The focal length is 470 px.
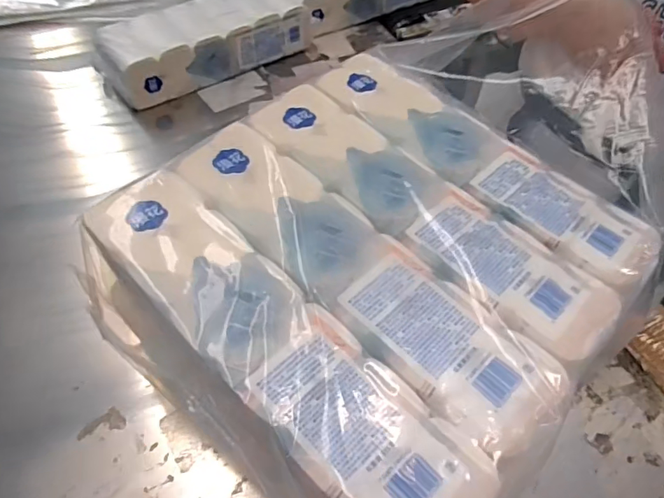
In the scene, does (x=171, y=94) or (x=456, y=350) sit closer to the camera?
(x=456, y=350)

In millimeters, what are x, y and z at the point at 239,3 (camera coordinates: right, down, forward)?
(-169, -450, 924)

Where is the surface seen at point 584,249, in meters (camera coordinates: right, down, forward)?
(0.224, 0.001, 0.410)

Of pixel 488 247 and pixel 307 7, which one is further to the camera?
pixel 307 7

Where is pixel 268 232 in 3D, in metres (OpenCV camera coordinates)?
(-0.053, -0.012, 0.413)

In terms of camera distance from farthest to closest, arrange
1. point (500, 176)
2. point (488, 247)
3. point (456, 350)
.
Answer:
point (500, 176) → point (488, 247) → point (456, 350)

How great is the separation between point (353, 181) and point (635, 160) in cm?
28.2

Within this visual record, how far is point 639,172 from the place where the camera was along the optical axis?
462mm

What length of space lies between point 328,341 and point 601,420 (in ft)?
1.444

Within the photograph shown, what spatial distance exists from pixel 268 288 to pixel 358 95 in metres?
0.260

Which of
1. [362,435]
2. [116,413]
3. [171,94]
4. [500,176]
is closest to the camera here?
[362,435]

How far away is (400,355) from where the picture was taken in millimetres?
345

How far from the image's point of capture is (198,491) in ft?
1.688

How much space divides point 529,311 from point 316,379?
0.585 feet

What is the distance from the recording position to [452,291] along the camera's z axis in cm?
37.8

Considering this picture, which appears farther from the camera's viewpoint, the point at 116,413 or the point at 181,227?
the point at 116,413

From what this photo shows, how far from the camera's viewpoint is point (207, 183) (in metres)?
0.443

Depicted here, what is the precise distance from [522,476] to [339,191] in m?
0.275

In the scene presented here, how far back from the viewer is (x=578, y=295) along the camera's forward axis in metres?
0.381

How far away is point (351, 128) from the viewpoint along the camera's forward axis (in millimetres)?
496

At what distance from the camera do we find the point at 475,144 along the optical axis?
48.6 centimetres

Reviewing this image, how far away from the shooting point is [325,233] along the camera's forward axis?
1.358 ft

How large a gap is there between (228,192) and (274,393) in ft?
0.638
